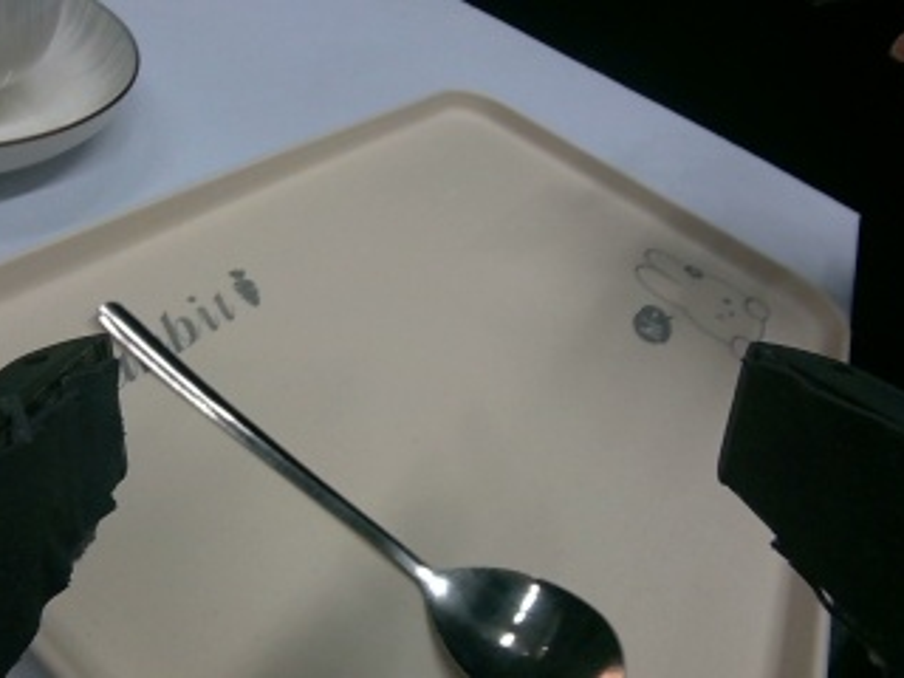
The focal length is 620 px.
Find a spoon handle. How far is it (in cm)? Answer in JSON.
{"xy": [120, 323], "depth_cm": 20.4}
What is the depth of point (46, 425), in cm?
6.7
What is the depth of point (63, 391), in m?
0.072
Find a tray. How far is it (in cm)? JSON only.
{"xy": [461, 312], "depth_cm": 26.0}
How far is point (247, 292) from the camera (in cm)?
23.2
